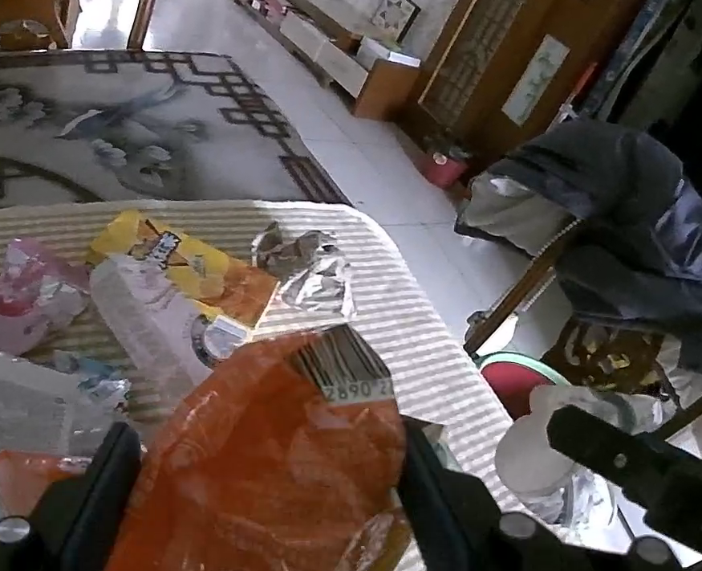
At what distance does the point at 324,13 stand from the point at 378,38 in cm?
39.8

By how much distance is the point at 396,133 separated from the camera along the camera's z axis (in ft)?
8.901

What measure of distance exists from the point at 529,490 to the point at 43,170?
17.57 inches

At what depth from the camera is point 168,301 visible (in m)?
0.280

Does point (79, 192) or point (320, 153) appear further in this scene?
point (320, 153)

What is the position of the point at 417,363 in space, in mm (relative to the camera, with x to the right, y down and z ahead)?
(58, 66, 417)

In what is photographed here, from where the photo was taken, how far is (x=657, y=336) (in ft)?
2.231

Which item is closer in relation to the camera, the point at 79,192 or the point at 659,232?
the point at 79,192

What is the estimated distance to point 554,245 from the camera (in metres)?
0.748

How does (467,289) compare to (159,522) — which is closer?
(159,522)

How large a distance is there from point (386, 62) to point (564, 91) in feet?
3.161

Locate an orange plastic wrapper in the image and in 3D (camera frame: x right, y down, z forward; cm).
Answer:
(255, 540), at (-1.9, 5.4, 9.4)

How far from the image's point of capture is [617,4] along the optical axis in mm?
1743

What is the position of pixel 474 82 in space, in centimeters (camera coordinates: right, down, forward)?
(67.7, -105.3, 238.7)

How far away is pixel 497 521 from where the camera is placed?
0.264ft

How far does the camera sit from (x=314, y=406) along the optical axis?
0.356 feet

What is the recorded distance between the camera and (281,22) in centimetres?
297.5

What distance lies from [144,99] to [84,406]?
44.6cm
